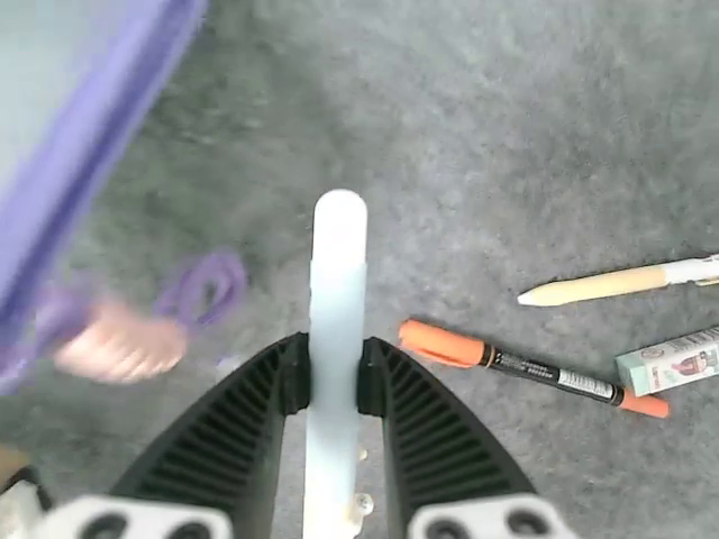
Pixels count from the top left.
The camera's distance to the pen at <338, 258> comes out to 12 centimeters.
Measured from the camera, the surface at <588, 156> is 24 centimeters away.
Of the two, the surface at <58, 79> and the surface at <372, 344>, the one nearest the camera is the surface at <372, 344>.
